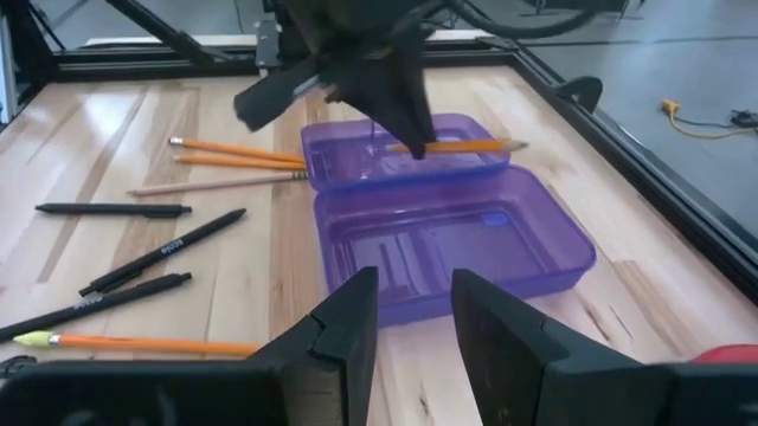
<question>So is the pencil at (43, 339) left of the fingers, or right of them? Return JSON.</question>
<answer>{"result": "left"}</answer>
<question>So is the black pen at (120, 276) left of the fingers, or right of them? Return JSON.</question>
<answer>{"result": "left"}</answer>
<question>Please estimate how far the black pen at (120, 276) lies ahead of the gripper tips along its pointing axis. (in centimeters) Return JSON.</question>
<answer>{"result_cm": 17.8}</answer>
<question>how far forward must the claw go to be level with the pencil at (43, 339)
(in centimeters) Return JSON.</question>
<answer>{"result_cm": 12.3}</answer>
